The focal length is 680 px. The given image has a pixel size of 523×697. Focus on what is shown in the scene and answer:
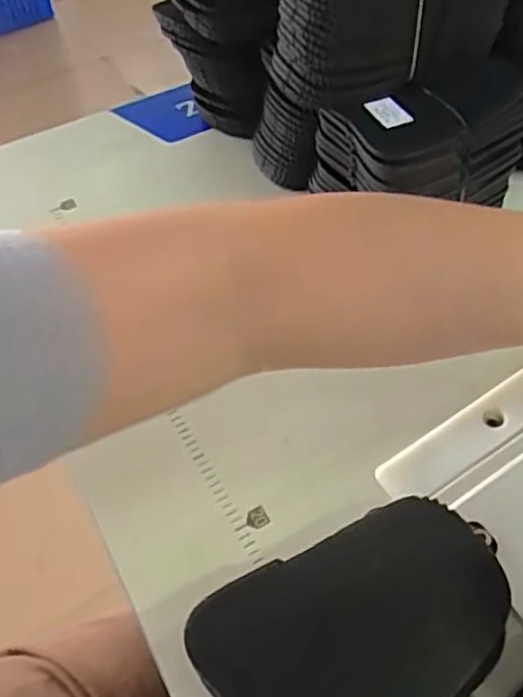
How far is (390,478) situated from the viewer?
0.37 metres

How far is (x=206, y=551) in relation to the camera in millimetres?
361

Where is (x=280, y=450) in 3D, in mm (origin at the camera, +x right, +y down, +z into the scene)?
(11, 57, 385)

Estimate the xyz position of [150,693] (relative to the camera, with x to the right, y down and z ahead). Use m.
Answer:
(-0.069, 0.218, 0.445)

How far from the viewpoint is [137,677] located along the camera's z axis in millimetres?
455

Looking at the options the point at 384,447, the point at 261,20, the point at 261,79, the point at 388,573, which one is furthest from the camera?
the point at 261,79

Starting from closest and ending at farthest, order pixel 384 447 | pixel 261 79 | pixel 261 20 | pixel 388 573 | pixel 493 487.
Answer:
pixel 388 573
pixel 493 487
pixel 384 447
pixel 261 20
pixel 261 79

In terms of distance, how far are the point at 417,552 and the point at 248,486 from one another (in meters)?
0.10

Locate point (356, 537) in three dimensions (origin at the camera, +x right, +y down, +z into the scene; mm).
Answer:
(45, 88, 316)

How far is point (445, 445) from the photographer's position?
377mm

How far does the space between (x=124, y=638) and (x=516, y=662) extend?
0.28 metres

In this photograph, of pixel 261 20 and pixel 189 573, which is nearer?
pixel 189 573

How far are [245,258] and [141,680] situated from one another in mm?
316

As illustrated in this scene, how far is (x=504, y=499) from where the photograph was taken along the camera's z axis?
1.128 feet

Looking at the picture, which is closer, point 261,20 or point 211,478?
point 211,478

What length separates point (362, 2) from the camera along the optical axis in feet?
1.18

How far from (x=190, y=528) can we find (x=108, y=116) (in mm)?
380

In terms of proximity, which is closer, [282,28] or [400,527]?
[400,527]

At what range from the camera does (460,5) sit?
14.78 inches

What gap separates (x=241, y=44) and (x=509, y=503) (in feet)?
1.16

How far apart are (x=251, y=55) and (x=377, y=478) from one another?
0.31 meters

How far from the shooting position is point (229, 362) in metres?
0.29

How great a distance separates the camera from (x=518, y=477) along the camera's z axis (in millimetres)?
348
